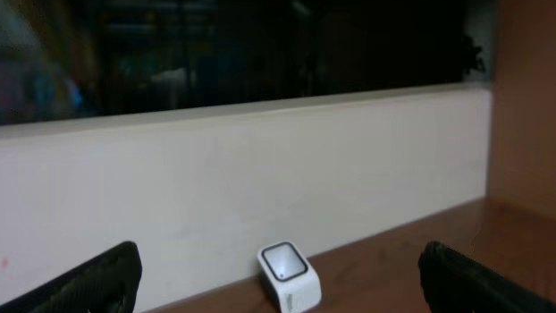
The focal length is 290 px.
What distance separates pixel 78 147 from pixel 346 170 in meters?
0.55

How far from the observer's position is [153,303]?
1.872 feet

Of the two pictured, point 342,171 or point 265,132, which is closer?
point 265,132

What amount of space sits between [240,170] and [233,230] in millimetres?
130

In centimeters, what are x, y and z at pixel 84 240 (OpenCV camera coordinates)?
(-33.6, 14.5, 49.8)

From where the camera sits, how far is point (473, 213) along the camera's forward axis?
884 mm

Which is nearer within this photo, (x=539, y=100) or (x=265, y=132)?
(x=265, y=132)

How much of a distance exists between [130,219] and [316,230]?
412mm

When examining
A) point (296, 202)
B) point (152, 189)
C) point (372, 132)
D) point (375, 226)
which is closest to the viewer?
point (152, 189)

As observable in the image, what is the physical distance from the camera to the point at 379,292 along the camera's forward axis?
0.58 m

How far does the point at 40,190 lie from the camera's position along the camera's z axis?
459mm

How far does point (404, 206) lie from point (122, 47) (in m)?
0.78

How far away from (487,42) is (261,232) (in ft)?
2.93

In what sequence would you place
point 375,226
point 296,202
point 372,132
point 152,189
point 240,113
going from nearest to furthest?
point 152,189
point 240,113
point 296,202
point 372,132
point 375,226

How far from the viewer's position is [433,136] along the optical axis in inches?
32.42

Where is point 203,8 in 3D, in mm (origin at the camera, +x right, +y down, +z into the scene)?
(-137, -272, 530)

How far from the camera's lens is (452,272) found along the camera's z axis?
0.242 ft

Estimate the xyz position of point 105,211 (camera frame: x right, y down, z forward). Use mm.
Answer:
(-301, 96, 505)

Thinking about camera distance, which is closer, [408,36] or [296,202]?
[296,202]

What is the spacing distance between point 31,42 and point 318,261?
68.8 centimetres

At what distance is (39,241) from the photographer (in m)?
0.47

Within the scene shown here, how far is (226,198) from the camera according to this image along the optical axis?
0.59 meters

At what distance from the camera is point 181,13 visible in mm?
518
